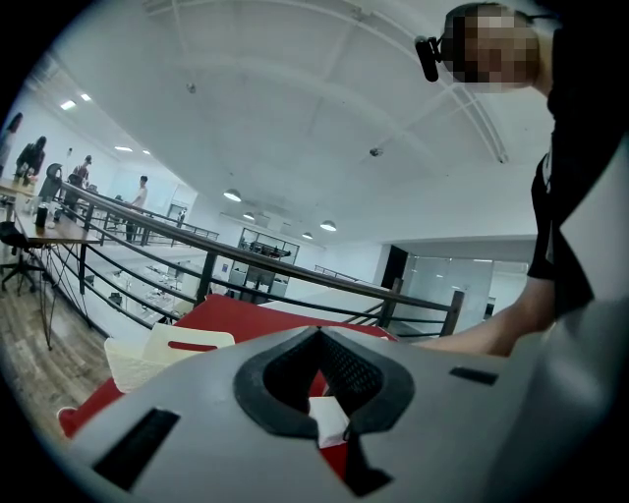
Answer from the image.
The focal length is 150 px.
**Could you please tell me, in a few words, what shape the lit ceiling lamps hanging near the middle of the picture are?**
Round, like shallow domes

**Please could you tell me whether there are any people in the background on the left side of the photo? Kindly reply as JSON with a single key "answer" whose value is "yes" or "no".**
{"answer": "yes"}

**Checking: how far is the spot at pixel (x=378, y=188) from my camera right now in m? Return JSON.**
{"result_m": 3.54}

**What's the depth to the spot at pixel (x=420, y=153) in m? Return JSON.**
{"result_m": 2.12}

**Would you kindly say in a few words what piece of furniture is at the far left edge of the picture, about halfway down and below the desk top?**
A black office chair

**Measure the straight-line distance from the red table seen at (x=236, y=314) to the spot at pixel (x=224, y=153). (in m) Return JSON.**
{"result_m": 4.91}

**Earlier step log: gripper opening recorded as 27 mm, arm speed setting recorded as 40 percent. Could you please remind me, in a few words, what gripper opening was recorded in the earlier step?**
27 mm

